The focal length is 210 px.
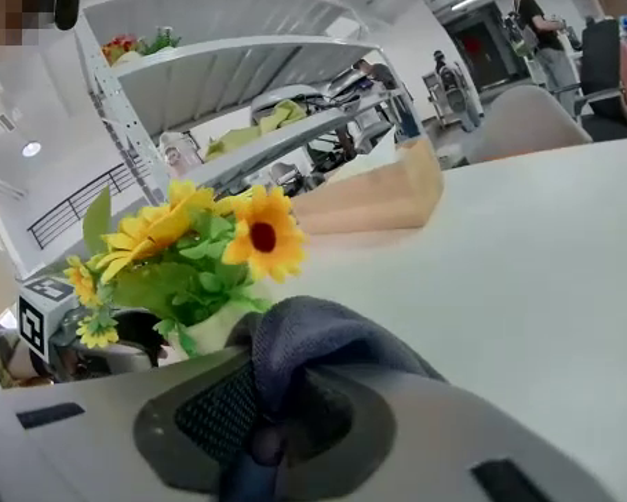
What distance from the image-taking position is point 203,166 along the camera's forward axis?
0.507m

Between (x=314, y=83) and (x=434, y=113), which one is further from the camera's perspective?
(x=434, y=113)

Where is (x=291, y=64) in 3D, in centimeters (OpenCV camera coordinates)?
(-7.9, -110.4, 97.8)

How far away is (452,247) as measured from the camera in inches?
7.51

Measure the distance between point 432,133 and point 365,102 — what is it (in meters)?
4.051

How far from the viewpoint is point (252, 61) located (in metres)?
0.766

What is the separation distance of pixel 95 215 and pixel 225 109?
135.4 cm

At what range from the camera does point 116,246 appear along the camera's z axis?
98 mm

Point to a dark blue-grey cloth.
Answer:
(305, 338)

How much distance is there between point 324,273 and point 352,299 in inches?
2.87

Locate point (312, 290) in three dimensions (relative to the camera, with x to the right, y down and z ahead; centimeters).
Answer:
(-0.1, 4.8, 25.3)

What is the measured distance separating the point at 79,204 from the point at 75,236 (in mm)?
942

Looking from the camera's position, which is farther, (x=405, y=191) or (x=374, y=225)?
(x=374, y=225)

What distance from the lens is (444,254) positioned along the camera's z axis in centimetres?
19.0

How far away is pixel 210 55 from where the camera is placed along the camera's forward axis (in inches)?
20.96

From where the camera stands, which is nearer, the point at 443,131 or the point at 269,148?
the point at 269,148

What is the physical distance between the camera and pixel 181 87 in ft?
2.023

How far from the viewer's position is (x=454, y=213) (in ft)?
0.768
